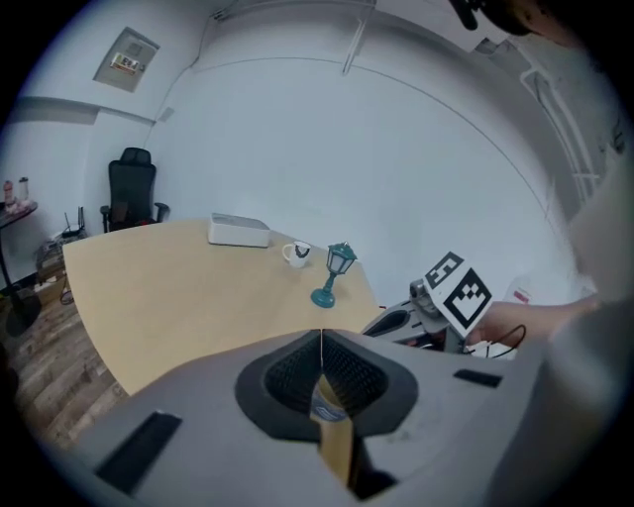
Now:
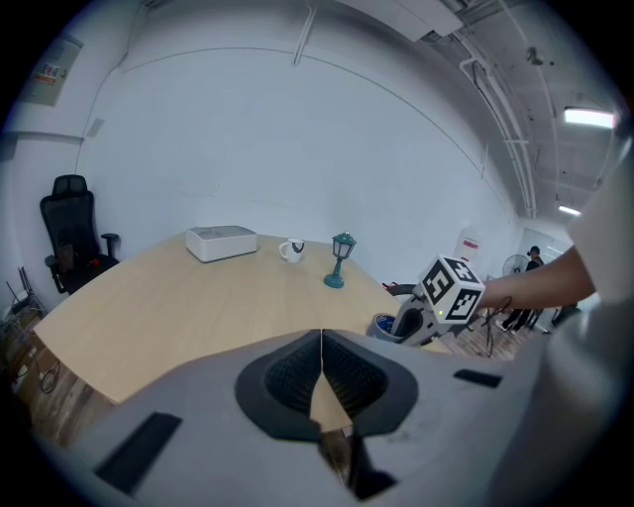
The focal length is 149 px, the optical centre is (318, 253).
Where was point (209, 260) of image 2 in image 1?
[215, 243]
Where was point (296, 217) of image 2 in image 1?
[323, 224]
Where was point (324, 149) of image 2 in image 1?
[364, 157]
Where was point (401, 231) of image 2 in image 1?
hidden
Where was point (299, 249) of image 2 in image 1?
[302, 253]
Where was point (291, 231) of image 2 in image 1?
[316, 238]
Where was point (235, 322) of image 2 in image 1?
[189, 298]
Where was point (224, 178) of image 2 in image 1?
[262, 176]
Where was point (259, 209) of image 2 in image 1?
[288, 210]
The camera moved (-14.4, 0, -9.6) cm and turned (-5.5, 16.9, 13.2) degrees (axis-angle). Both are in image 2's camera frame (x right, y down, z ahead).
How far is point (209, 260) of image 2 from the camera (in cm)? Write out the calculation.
Match in image 1: (215, 243)
Lens distortion: too large to triangulate
Depth by eye ≈ 47.4 cm
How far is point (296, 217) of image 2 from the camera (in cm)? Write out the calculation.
Match in image 1: (323, 224)
Lens distortion: small
Without the rotation = (323, 224) rotated by (5.5, -16.9, -13.2) degrees = (269, 212)
Disparity in x = 269 - 296 = -27 px
Pixels from centre = 269 - 318 = -49 px
Depth = (focal length * move right - pixels from centre * move ahead) / disparity = (149 * (-14.4) - (-49) * (-9.6)) / (-27) = (-2145.6 - 470.4) / (-27) = -2616 / (-27) = 96.9 cm
